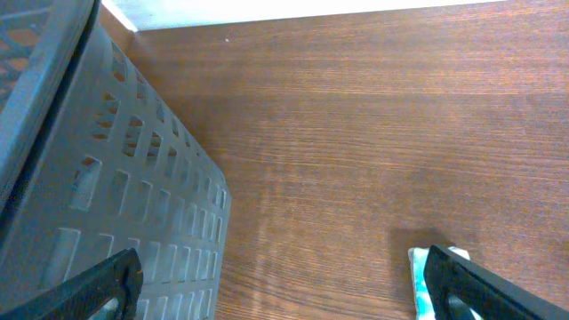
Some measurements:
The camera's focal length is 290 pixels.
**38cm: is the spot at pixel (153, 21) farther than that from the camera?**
Yes

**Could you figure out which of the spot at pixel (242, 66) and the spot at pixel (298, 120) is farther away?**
My answer is the spot at pixel (242, 66).

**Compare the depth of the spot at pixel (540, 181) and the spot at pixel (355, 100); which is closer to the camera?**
The closer one is the spot at pixel (540, 181).

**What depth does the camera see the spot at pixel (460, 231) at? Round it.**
Approximately 30cm.

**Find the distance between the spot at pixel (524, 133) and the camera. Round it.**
I'd estimate 32cm.

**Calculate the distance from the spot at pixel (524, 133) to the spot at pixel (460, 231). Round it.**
I'd say 14cm.

